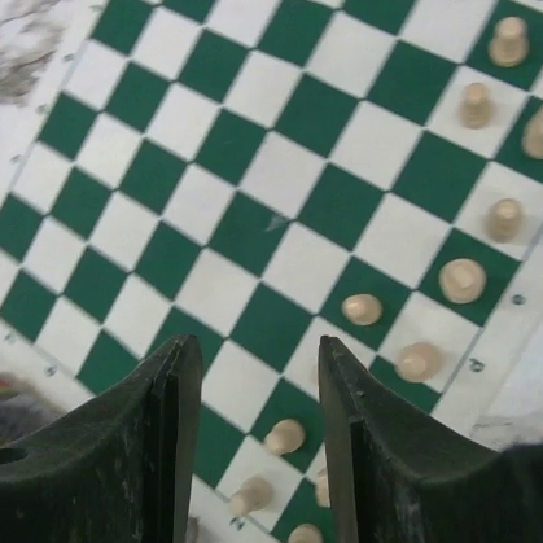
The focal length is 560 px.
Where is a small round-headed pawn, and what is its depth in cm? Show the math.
Location: (509, 46)
Opposite edges: (508, 17), (508, 66)
Size in pixels = 66 - 17 = 49 px
Physical size: about 2.4 cm
Distance = focal length * physical size / size in pixels = 560 * 2.4 / 49 = 27.4 cm
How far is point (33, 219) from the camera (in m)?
0.360
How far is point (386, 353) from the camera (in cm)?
28.3
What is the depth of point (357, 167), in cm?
29.6
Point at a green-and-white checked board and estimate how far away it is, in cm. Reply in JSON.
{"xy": [245, 174], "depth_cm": 31.5}
